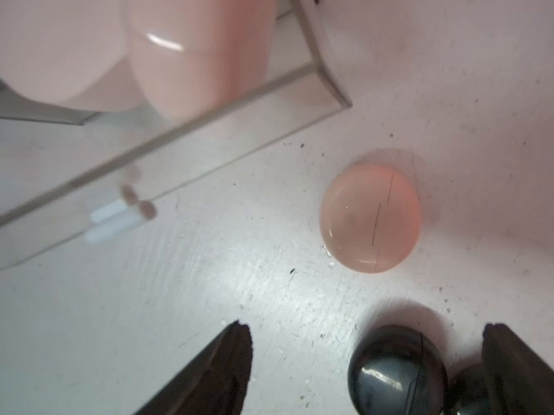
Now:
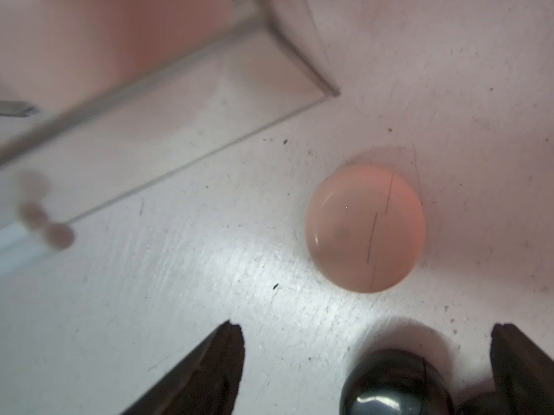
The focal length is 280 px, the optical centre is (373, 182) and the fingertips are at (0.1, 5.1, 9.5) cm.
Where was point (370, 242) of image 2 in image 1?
[374, 230]
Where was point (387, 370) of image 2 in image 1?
[389, 341]
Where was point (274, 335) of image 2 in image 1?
[290, 315]
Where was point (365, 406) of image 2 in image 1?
[370, 375]
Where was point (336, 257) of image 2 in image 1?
[346, 243]
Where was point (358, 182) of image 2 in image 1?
[364, 179]
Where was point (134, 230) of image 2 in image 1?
[170, 222]
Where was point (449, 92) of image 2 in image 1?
[441, 103]
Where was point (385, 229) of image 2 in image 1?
[387, 220]
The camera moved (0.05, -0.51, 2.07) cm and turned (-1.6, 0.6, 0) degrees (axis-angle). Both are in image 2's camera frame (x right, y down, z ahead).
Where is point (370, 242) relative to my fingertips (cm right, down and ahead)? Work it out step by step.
In image 1: (374, 230)
Lens distortion: small
With the camera's turn undone = (374, 230) rotated by (1.6, -0.6, 0) degrees = (371, 222)
Shift in y = 222 - 242 = -20 px
Pixels from centre = 222 - 182 = 40 px
Depth = (focal length · move down - pixels from centre · move ahead) / shift = (280 · (-0.51) - 40 · 2.07) / (-20) = (-142.8 - 82.8) / (-20) = -225.6 / (-20) = 11.3 cm
Right of the camera = (x - centre x) · depth / focal length = (370 - 373) · 11.3 / 280 = -0.1 cm
Down from the camera = (y - centre y) · depth / focal length = (242 - 182) · 11.3 / 280 = 2.4 cm
From the fingertips = (right, down, depth) - fingertips = (-0.1, 2.4, 11.3) - (0.1, 5.1, 9.5) = (-0.2, -2.7, 1.8) cm
Would the fingertips close on that exact spot? no
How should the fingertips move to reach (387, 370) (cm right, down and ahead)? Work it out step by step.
In image 1: (389, 341)
Lens distortion: small
With the camera's turn undone = (389, 341) rotated by (1.6, -0.6, 0) degrees = (386, 331)
Shift in y = 331 - 370 = -39 px
Pixels from centre = 331 - 182 = 149 px
Depth = (focal length · move down - pixels from centre · move ahead) / shift = (280 · (-0.51) - 149 · 2.07) / (-39) = (-142.8 - 308.43) / (-39) = -451.23 / (-39) = 11.6 cm
Right of the camera ≈ 0.6 cm
Down from the camera ≈ 7.3 cm
From the fingertips = (right, down, depth) - fingertips = (0.6, 7.3, 11.6) - (0.1, 5.1, 9.5) = (0.5, 2.2, 2.1) cm
Would the fingertips close on that exact spot? no
